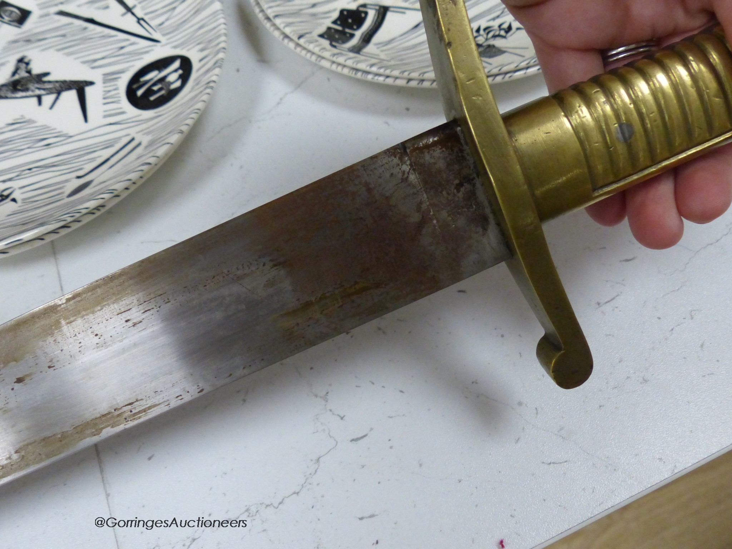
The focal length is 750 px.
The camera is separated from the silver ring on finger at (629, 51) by 9.9in.
